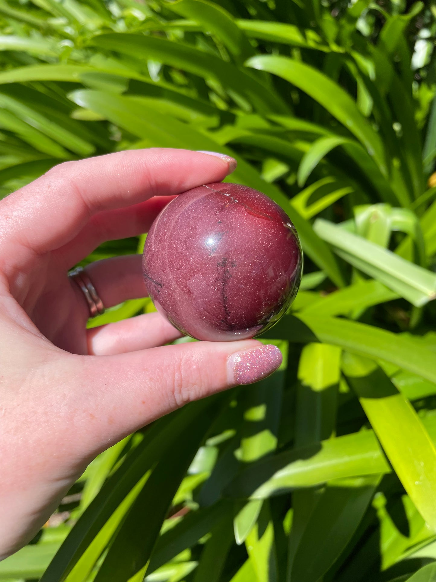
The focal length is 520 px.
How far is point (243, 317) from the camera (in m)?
0.167
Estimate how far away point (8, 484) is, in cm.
15.1
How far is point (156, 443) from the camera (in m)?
0.204
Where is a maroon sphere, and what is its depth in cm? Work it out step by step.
Position in the image: (222, 262)
Endpoints: (144, 251), (300, 273)
Span in the image = √((300 − 144)² + (273 − 251)²) = 158 px
Real span ≈ 5.1 cm
Distance from the camera = focal length × real span / span in the image = 520 × 5.1 / 158 = 16.8 cm
